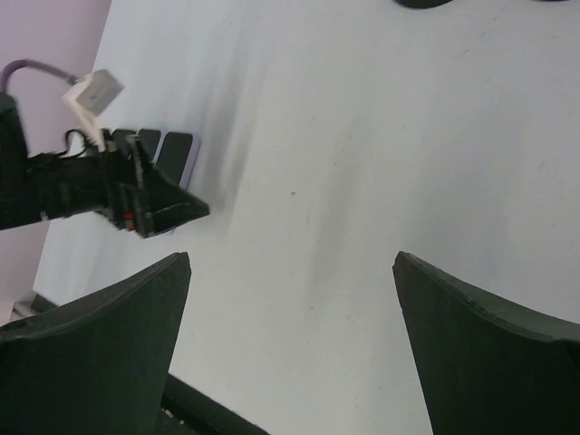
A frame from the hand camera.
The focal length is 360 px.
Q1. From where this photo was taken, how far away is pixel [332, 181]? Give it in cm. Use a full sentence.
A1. The range from the camera to pixel [332, 181] is 37.1 cm.

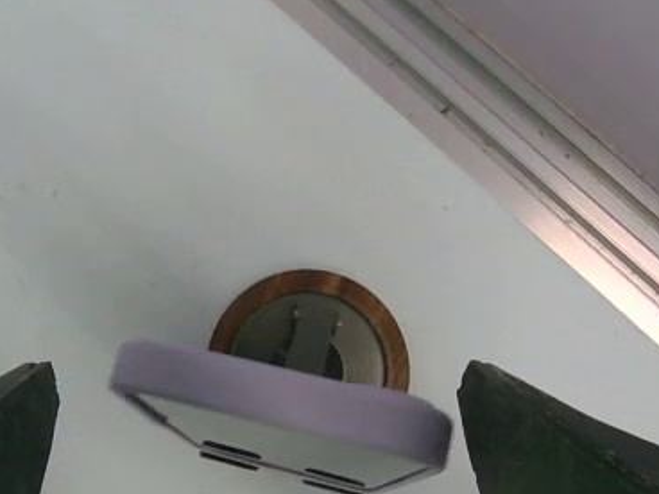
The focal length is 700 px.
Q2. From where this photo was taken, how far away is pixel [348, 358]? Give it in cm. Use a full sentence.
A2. The range from the camera to pixel [348, 358] is 31.9 cm.

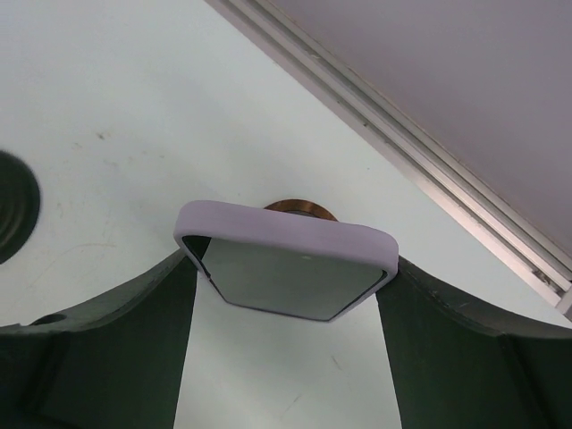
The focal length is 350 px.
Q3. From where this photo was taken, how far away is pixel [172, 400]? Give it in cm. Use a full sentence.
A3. The range from the camera to pixel [172, 400] is 11.3 cm.

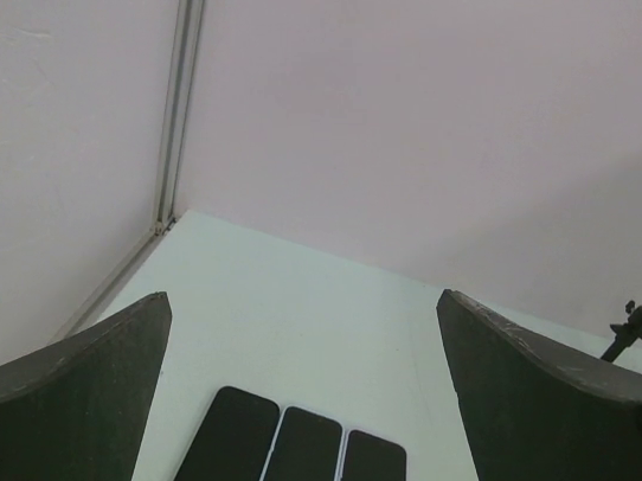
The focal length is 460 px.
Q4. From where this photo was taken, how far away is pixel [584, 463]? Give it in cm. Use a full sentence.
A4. The range from the camera to pixel [584, 463] is 6.9 cm.

